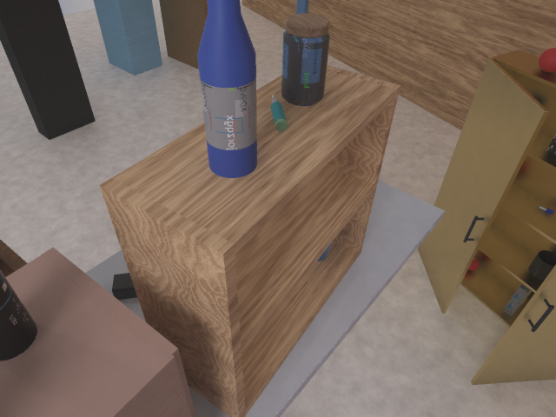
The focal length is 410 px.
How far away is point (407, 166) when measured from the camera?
8.507 ft

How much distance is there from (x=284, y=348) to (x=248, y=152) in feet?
1.447

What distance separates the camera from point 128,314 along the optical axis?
47.8 cm

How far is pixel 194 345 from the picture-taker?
0.592 meters

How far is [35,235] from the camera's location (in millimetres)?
2062

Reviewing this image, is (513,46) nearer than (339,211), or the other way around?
(339,211)

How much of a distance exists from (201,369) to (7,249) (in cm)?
33.7

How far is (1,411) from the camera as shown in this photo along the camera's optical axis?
1.295ft

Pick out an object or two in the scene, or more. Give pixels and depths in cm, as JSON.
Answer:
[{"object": "charger", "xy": [123, 287], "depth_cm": 83.9}, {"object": "marker", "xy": [278, 115], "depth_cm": 57.5}, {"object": "jar", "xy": [305, 58], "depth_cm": 57.6}]

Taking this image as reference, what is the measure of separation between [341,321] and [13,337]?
0.587 meters

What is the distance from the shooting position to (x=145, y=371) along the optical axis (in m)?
0.428

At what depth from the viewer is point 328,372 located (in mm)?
1565

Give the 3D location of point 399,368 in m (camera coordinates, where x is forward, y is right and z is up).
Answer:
(1.582, 0.470, -0.621)

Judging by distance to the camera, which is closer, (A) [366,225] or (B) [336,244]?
(A) [366,225]

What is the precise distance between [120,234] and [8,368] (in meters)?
0.183

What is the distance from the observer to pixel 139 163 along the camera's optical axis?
0.508 m

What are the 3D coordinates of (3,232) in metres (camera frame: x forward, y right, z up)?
(2.074, -1.397, -0.121)

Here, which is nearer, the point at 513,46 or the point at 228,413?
the point at 228,413
